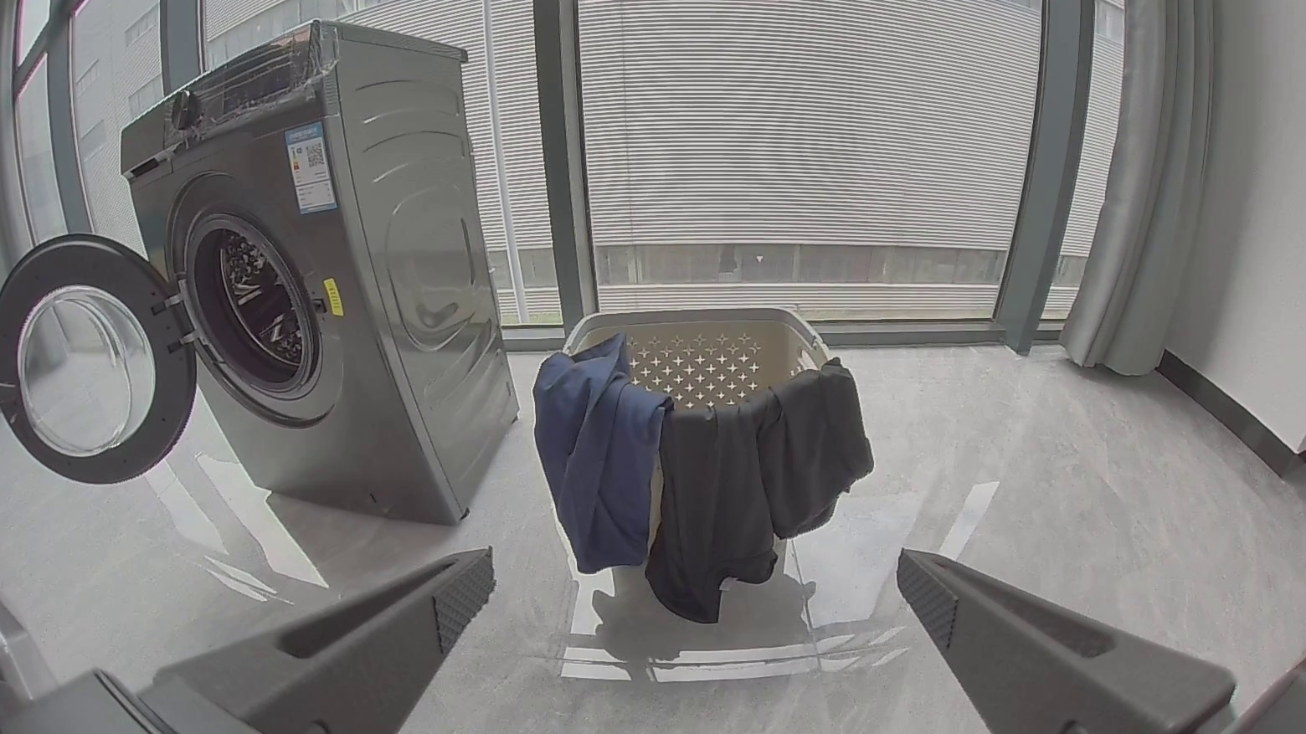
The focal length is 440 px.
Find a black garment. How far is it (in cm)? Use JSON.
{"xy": [753, 472], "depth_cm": 55.1}
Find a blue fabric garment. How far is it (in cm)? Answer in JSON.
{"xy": [596, 432], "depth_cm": 50.3}
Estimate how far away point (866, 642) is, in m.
0.543
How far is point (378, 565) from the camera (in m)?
0.644
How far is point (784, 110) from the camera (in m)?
1.132
